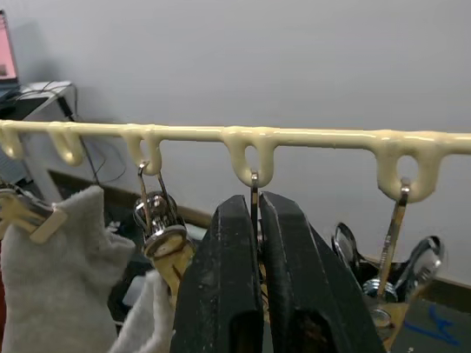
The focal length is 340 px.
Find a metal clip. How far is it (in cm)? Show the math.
Location: (4, 201)
Edge pixels: (5, 220), (23, 190)
Apparent span = √((23 − 5)² + (220 − 190)²) = 35 px
True span ≈ 1.7 cm
Depth = focal length × true span ÷ apparent span = 340 × 1.7 ÷ 35 = 16.5 cm
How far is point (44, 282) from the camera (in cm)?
19.3
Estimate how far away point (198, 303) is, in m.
0.06
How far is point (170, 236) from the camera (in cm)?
13.0
